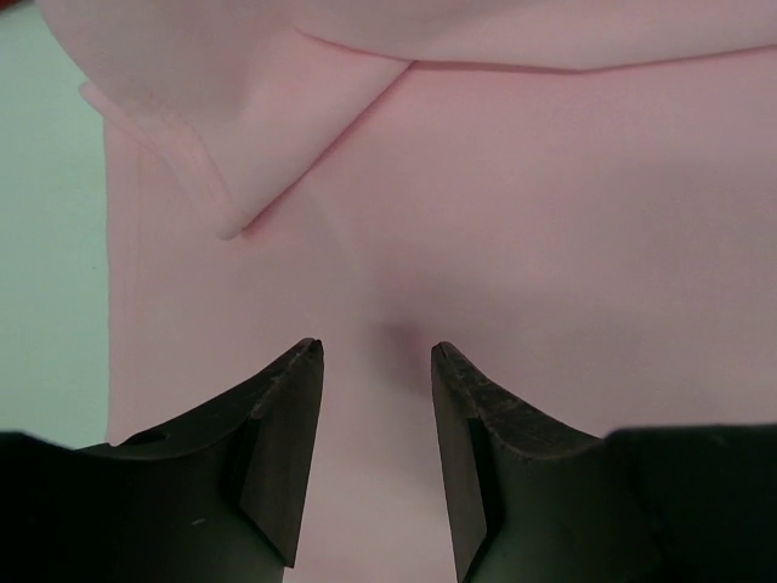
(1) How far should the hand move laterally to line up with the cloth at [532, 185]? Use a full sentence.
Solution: Taken left-right from the claw, the cloth is located 2.1 inches to the right.
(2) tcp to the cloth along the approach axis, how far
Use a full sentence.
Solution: To be level with the cloth, the gripper must still advance 2.0 inches.
